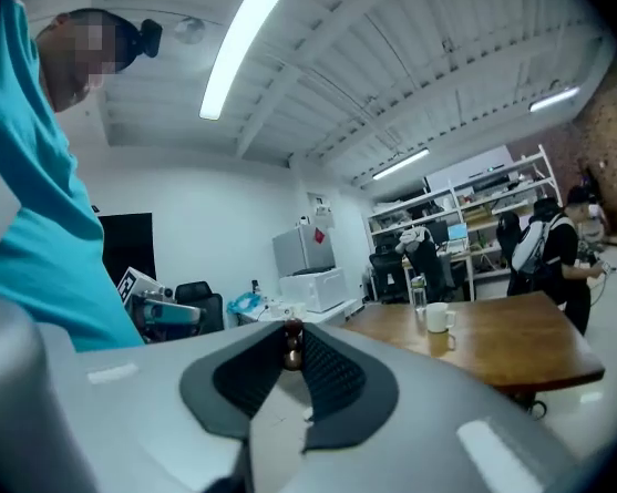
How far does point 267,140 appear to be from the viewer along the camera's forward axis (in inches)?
110.14

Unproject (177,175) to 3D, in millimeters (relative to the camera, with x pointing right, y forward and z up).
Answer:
(-2015, 2034, 1084)

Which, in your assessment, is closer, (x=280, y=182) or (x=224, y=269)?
(x=224, y=269)

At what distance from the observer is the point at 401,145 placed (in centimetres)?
360.9

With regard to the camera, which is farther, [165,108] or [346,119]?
[346,119]

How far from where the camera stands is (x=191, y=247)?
6.666 ft

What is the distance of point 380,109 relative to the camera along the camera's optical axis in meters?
2.48

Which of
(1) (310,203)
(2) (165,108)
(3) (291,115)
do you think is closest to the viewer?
(2) (165,108)

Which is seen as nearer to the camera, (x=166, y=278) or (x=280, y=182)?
(x=166, y=278)

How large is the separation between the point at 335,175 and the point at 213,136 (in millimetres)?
2983

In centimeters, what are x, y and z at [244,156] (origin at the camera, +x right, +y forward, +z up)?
(-123.1, 284.1, 173.1)

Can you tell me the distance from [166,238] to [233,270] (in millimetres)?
1051

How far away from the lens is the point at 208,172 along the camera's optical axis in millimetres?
2355

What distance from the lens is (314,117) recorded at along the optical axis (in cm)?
252.4

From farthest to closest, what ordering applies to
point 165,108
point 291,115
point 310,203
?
point 310,203 > point 291,115 > point 165,108

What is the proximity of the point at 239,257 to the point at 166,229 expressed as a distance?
1135 millimetres

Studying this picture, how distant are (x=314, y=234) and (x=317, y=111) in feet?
7.02

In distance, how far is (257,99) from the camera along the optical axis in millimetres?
1877

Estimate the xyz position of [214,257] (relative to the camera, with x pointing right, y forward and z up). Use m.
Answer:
(-1.355, 2.209, -0.171)

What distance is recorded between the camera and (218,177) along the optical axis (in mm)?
2450

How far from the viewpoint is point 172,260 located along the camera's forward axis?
1.84m

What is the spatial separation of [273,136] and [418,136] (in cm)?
354.0

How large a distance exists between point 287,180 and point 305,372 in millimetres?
3575
